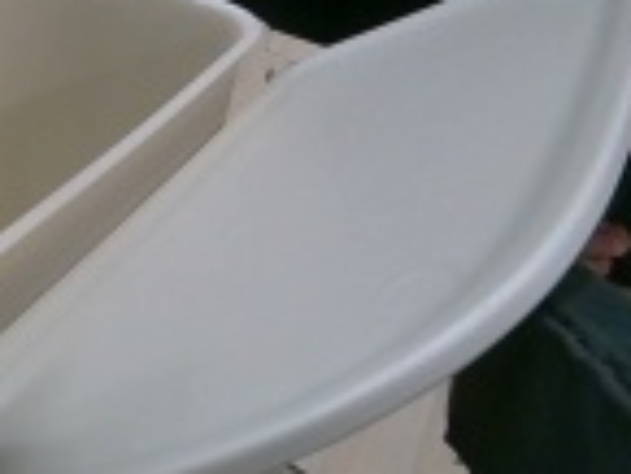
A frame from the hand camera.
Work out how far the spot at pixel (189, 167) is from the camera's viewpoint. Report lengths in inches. 7.7
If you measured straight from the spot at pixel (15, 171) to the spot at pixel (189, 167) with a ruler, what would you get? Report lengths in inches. 2.7
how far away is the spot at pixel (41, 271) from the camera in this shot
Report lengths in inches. 6.0
